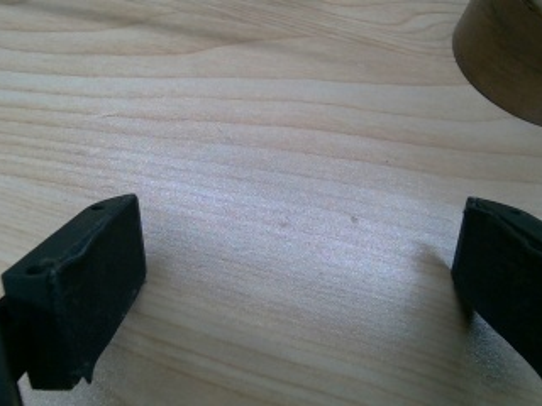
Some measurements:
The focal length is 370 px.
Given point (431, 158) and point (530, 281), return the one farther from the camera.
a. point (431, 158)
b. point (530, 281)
a. point (431, 158)
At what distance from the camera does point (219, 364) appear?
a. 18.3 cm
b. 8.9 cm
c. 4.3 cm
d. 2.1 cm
b. 8.9 cm
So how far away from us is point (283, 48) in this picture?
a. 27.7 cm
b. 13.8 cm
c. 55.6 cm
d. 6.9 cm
b. 13.8 cm
